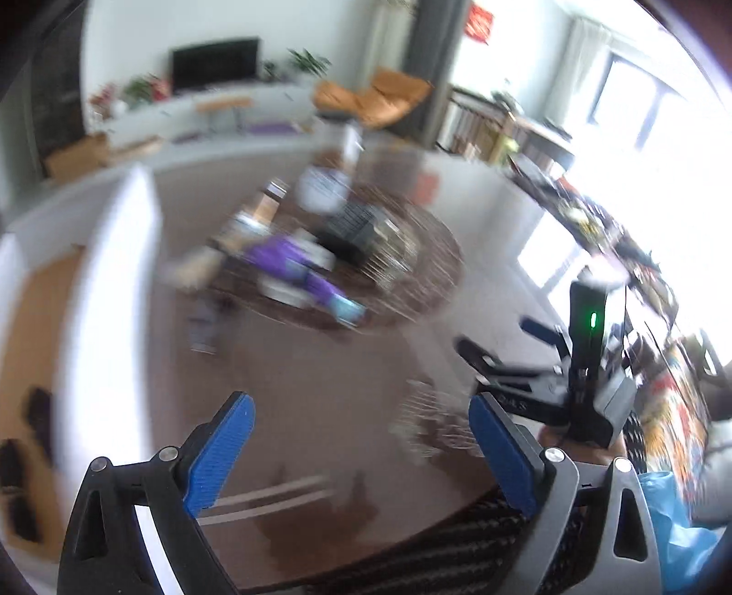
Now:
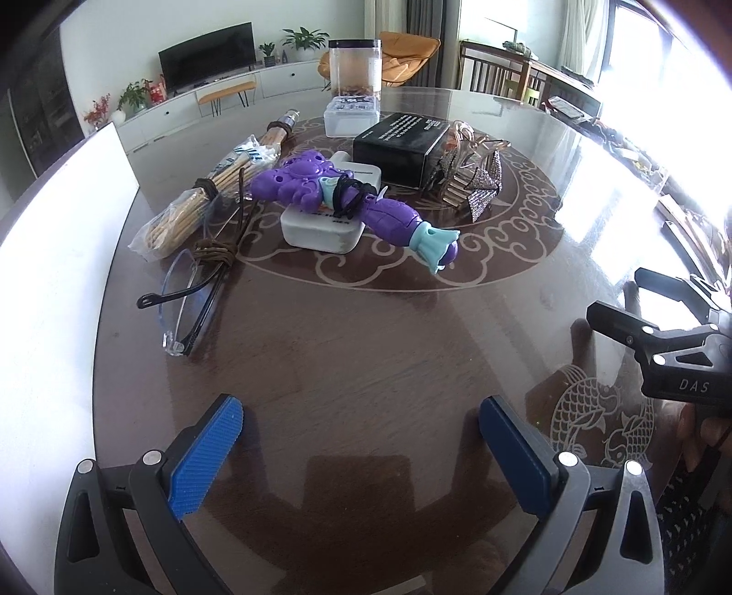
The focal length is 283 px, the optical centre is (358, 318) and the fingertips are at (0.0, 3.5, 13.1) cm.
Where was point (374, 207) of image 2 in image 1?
[312, 284]
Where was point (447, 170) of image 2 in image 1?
[375, 256]
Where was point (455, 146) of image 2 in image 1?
[383, 239]
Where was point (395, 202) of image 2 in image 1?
[323, 283]
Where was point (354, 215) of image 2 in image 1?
[304, 288]
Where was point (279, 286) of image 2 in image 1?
[258, 320]
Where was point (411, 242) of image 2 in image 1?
[329, 307]
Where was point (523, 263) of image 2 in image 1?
[406, 319]
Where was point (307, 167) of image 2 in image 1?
[279, 251]
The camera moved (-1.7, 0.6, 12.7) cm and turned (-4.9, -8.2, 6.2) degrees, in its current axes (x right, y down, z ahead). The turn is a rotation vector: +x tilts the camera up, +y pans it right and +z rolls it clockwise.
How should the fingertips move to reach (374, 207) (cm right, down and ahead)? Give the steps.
Match in image 1: (312, 284)
Lens distortion: too large to triangulate
Estimated depth ≈ 13.8 cm
Right of the camera ≈ 0.8 cm
Down from the camera ≈ -5.7 cm
From the fingertips = (right, down, depth) − fingertips = (0.8, -5.7, 13.8) − (0.0, 3.5, 13.1) = (0.8, -9.2, 0.7) cm
Between the fingers? no
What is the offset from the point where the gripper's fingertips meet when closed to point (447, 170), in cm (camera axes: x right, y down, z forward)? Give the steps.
Match in image 1: (375, 256)
Lens distortion: too large to triangulate
Estimated depth ≈ 18.0 cm
Right of the camera ≈ 6.6 cm
Down from the camera ≈ -10.8 cm
From the fingertips = (right, down, depth) − fingertips = (6.6, -10.8, 18.0) − (0.0, 3.5, 13.1) = (6.6, -14.3, 4.9) cm
Between the fingers? no
